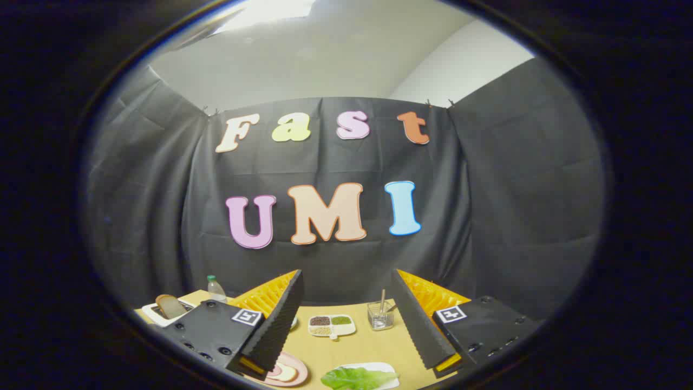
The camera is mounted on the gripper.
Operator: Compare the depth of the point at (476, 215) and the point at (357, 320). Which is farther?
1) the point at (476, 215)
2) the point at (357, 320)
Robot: 1
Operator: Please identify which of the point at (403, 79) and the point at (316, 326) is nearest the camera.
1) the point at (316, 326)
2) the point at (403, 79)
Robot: 1
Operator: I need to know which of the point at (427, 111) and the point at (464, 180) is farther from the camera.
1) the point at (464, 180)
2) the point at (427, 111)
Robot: 2
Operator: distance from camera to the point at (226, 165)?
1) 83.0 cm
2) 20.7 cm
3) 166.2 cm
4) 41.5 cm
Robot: 1
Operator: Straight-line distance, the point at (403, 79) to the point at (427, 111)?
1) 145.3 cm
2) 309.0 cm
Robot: 1
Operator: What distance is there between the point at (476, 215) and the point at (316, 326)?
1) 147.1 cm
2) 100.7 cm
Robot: 2
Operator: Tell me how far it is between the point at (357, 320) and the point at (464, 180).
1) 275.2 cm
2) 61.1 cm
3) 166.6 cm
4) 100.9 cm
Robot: 4
